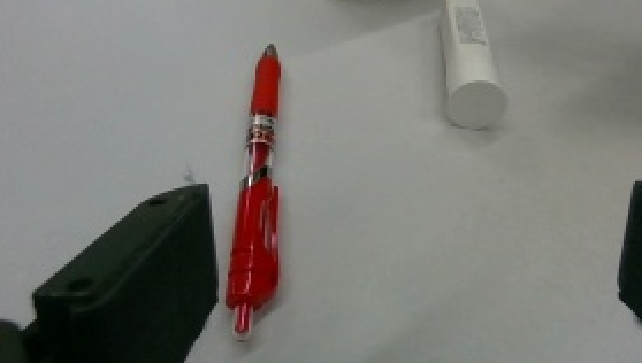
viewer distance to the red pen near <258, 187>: 7.3 in
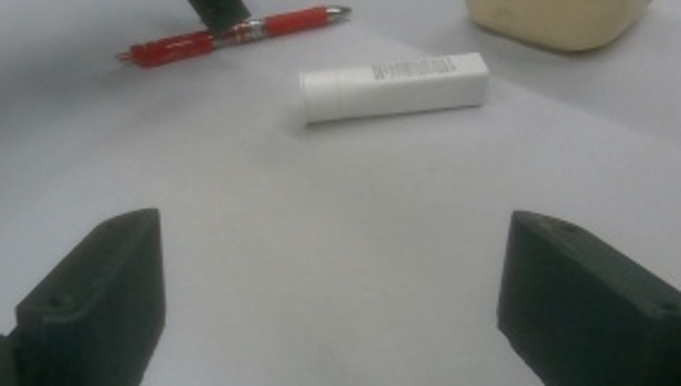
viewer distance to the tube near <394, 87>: 9.8 in
